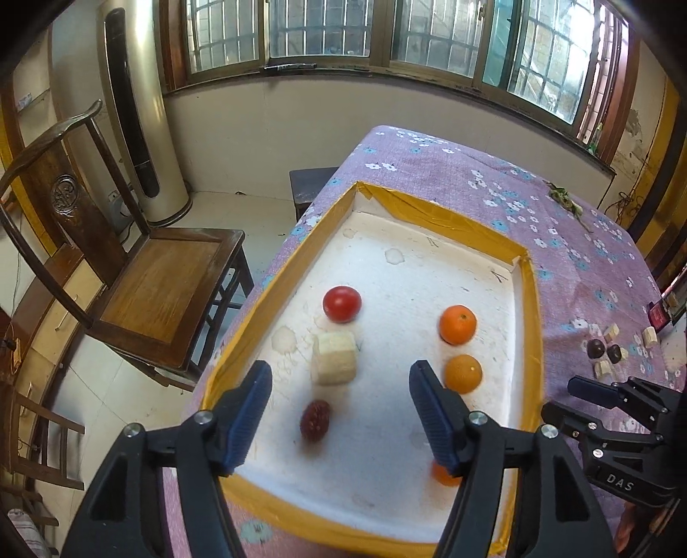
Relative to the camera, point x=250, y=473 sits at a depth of 14.5 centimetres.
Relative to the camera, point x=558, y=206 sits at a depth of 43.0 centimetres.
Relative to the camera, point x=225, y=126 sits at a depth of 124.7 centimetres.
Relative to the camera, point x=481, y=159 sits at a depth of 50.4 centimetres.
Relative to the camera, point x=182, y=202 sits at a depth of 151.3 centimetres.
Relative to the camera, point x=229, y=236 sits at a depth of 70.0 centimetres.
